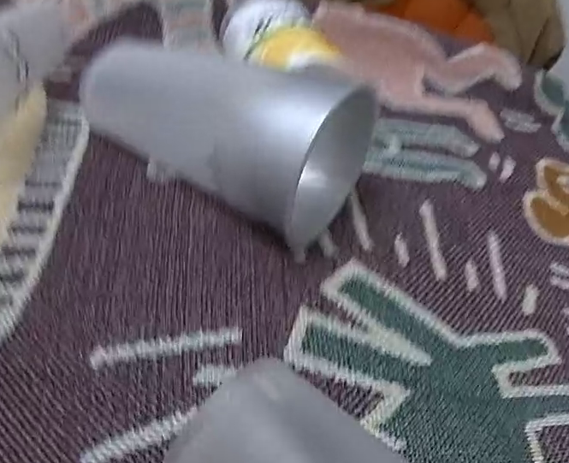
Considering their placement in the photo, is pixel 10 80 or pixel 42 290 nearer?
pixel 42 290

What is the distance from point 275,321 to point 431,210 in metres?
0.136

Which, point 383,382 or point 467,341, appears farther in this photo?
point 467,341

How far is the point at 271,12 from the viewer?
13.28 inches

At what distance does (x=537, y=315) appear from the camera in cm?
27.3

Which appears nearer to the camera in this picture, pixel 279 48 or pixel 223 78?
pixel 223 78

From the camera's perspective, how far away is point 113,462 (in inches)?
6.74

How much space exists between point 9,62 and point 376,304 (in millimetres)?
237

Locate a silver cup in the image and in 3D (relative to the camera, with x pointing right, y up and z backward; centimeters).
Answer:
(238,142), at (-2.1, 4.0, -23.1)

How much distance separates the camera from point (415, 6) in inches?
38.09

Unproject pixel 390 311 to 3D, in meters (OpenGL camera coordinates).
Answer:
(0.051, -0.038, -0.249)

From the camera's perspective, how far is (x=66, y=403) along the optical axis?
18.4 centimetres

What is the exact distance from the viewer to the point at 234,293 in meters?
0.238

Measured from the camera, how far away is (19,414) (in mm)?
176

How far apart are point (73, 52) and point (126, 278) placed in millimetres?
230

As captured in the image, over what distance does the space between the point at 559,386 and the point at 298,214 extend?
161 millimetres

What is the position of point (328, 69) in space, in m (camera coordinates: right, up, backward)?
(0.022, 0.093, -0.291)

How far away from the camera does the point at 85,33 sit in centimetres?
37.9
